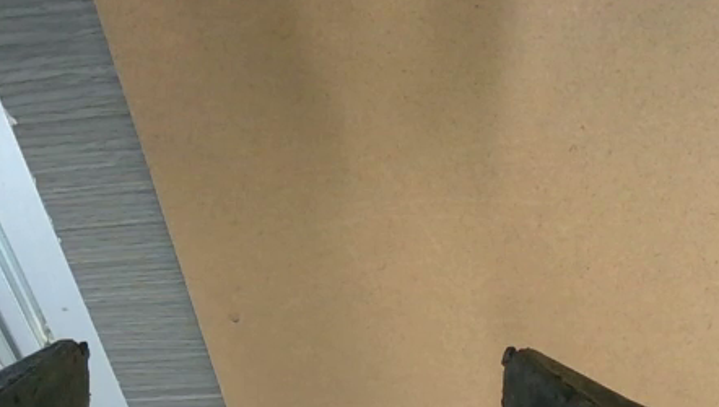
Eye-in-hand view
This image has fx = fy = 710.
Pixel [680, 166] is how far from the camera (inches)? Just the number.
8.1
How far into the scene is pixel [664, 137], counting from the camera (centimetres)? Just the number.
20.0
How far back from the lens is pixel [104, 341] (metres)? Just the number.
0.255
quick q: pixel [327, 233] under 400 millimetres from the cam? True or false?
true
